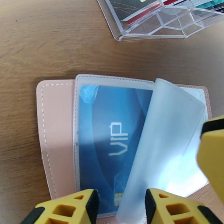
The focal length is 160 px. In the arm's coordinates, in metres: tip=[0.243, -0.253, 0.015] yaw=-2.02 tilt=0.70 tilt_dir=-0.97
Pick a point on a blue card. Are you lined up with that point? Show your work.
Blue card: at (107, 136)
Spot straight below the gripper: (119, 186)
Error right in the image ≈ -0.010 m
Error up in the image ≈ 0.036 m
Image right, in the arm's axes = (cos(yaw), sin(yaw)) = (cos(-2.02), sin(-2.02)) = (-0.434, -0.901)
Image up, in the arm's axes = (-sin(yaw), cos(yaw)) = (0.901, -0.434)
Move = error right × image right + error up × image up = -0.010 × (-0.434, -0.901) + 0.036 × (0.901, -0.434) = (0.037, -0.007) m
Goal = tip + move = (0.243, -0.253) + (0.037, -0.007) = (0.280, -0.260) m
Distance to move = √(0.037² + (-0.007)²) = 0.038 m
Lined up (within 0.02 m)? 0.038 ≥ 0.02, so no
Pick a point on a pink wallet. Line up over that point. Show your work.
Pink wallet: at (56, 129)
Spot straight below the gripper: (119, 186)
Error right in the image ≈ -0.042 m
Error up in the image ≈ 0.040 m
Image right, in the arm's axes = (cos(yaw), sin(yaw)) = (cos(-2.02), sin(-2.02)) = (-0.434, -0.901)
Image up, in the arm's axes = (-sin(yaw), cos(yaw)) = (0.901, -0.434)
Move = error right × image right + error up × image up = -0.042 × (-0.434, -0.901) + 0.040 × (0.901, -0.434) = (0.054, 0.020) m
Goal = tip + move = (0.243, -0.253) + (0.054, 0.020) = (0.297, -0.233) m
Distance to move = √(0.054² + 0.020²) = 0.058 m
Lined up to begin with (within 0.02 m)? 0.058 ≥ 0.02, so no
